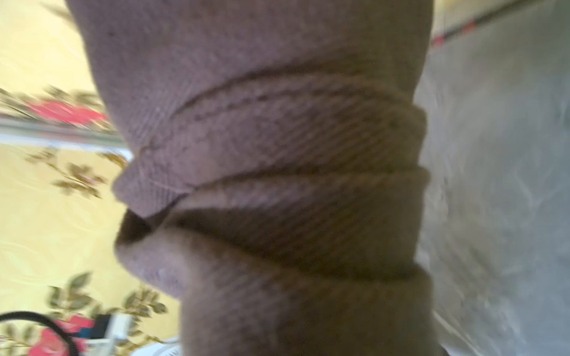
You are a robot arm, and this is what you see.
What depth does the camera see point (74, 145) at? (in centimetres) 57.1 centimetres
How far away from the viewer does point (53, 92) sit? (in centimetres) 48.2 centimetres
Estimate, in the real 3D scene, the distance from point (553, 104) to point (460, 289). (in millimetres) 137 millimetres
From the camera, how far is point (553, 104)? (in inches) 6.0 inches
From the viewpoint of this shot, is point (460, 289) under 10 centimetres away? no
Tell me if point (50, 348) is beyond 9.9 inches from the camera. yes
